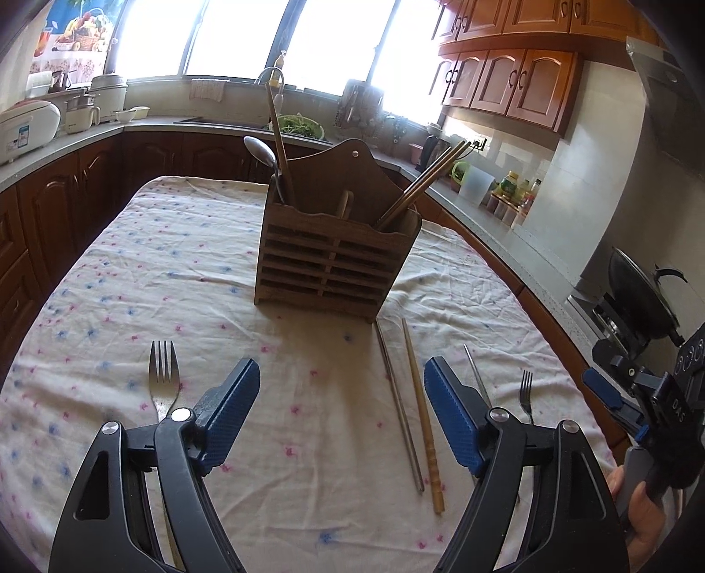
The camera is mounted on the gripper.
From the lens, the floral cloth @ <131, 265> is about 10.4 inches away.
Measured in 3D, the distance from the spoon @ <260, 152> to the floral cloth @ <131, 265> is 8.7 inches.
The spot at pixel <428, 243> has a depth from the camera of 22.9 inches.
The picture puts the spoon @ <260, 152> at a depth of 7.5 inches.
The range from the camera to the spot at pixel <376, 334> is 12.0 inches.
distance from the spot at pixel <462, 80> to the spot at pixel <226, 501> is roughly 72.6 inches
